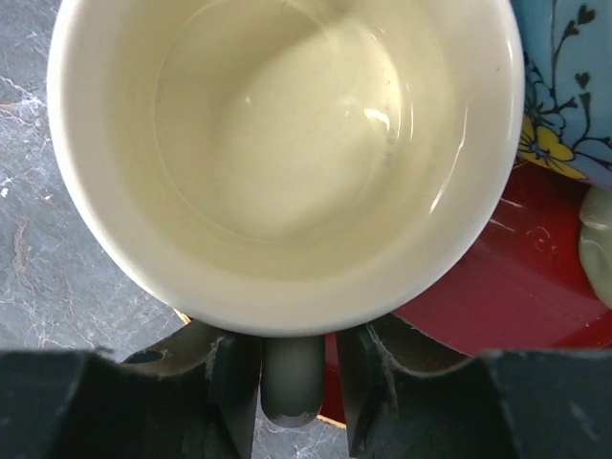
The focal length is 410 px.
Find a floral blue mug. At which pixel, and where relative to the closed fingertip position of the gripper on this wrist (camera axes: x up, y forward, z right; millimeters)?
[589,95], offset (40, -79, 51)

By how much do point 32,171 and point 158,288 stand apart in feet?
0.35

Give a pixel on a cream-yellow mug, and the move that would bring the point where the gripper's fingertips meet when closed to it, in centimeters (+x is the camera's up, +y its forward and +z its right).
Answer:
(283, 143), offset (4.4, -2.2, -0.5)

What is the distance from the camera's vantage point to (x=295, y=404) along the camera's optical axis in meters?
0.11

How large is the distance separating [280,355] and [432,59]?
0.08 meters

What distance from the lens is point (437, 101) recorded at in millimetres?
100

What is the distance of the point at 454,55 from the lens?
9.2 cm

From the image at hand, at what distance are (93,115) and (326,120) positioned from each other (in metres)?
0.07

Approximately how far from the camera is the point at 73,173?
0.269 feet

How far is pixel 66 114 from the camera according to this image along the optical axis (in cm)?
8.1

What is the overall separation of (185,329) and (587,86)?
90mm

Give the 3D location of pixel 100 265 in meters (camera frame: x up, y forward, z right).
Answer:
(-0.015, 0.169, -0.084)

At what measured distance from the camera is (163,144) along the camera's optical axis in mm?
115

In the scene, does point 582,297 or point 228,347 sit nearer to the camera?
point 228,347

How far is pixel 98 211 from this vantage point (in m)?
0.08

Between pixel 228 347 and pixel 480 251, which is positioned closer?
pixel 228 347

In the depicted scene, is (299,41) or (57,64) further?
(299,41)

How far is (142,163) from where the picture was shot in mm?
103

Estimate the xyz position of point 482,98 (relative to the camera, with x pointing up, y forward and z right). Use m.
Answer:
(0.028, 0.088, 0.037)
